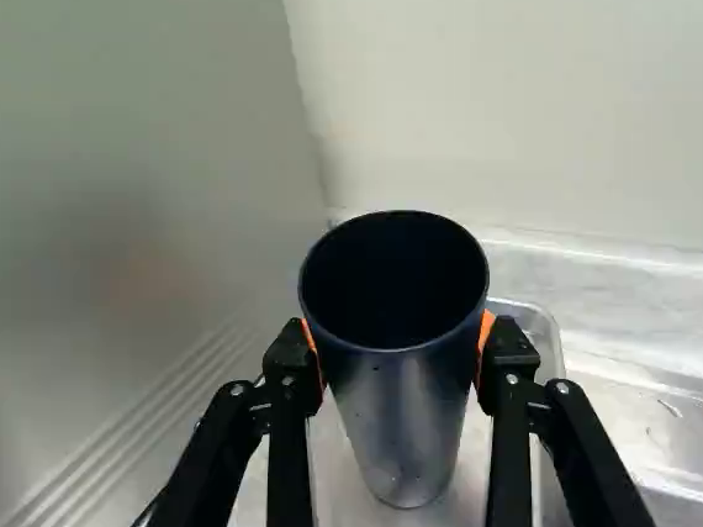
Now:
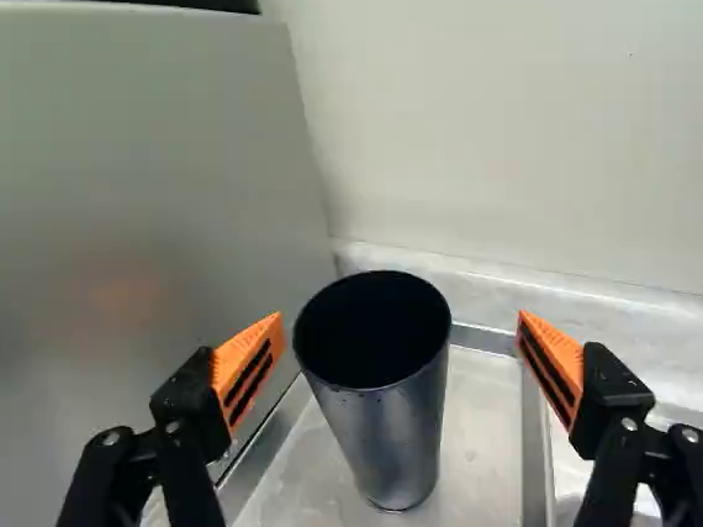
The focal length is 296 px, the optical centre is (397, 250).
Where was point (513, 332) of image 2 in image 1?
[528, 303]
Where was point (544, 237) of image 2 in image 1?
[560, 194]
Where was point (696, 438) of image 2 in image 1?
on the gripper
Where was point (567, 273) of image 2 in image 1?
[586, 235]
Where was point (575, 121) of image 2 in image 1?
[599, 51]
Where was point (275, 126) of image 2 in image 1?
[255, 49]
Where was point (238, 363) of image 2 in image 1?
moved
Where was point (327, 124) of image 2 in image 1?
[318, 71]
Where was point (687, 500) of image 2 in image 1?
on the gripper
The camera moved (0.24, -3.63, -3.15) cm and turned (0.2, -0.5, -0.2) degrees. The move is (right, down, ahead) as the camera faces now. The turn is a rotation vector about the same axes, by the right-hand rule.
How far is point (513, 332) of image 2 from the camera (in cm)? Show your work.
In image 1: (528, 303)
Lens distortion: small
With the camera's turn undone = (528, 303) rotated by (-0.2, 0.5, 0.2) degrees = (531, 305)
Shift in y = 305 - 332 = -27 px
Pixels from centre = 305 - 250 = 55 px
Depth = (focal length * move down - pixels from centre * move ahead) / shift = (296 * (-3.63) - 55 * (-3.15)) / (-27) = (-1074.48 - (-173.25)) / (-27) = -901.23 / (-27) = 33.4 cm
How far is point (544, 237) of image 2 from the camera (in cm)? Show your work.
In image 1: (560, 194)
Lens distortion: small
With the camera's turn undone = (560, 194) rotated by (-0.2, 0.5, 0.2) degrees = (563, 195)
Shift in y = 195 - 237 = -42 px
Pixels from centre = 195 - 250 = -55 px
Depth = (focal length * move down - pixels from centre * move ahead) / shift = (296 * (-3.63) - (-55) * (-3.15)) / (-42) = (-1074.48 - 173.25) / (-42) = -1247.73 / (-42) = 29.7 cm
